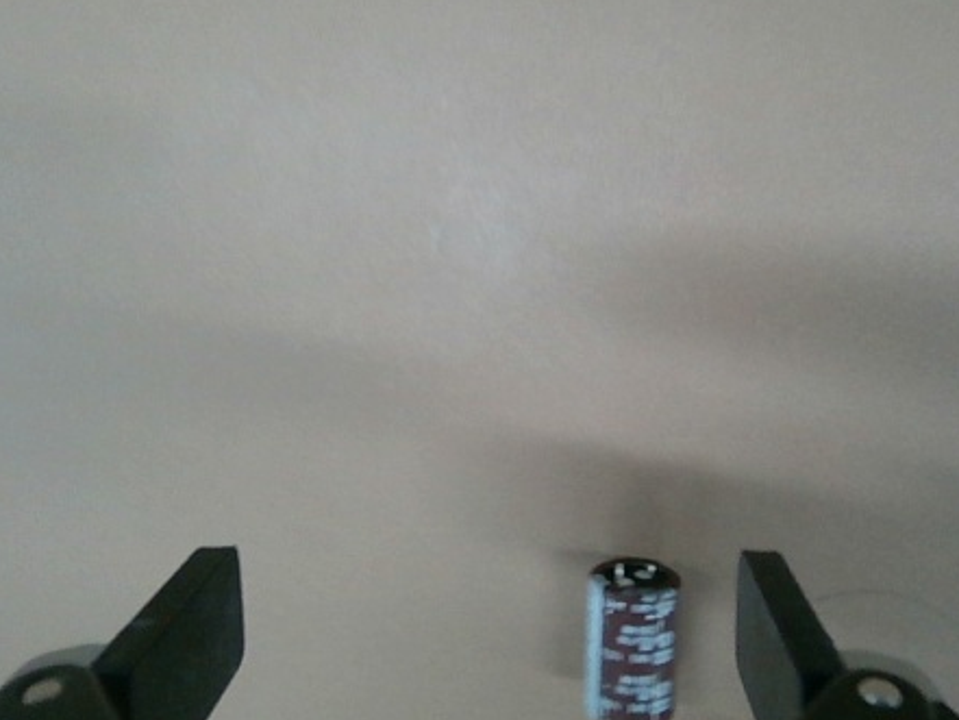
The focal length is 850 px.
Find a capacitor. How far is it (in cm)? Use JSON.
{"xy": [633, 592], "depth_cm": 26.5}
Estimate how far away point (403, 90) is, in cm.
29.7
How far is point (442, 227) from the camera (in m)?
0.297
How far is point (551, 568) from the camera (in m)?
0.295
